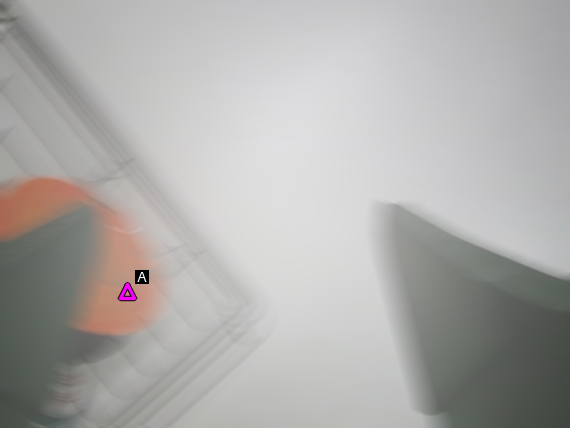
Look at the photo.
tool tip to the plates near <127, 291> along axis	0.075 metres
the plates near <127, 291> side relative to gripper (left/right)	left
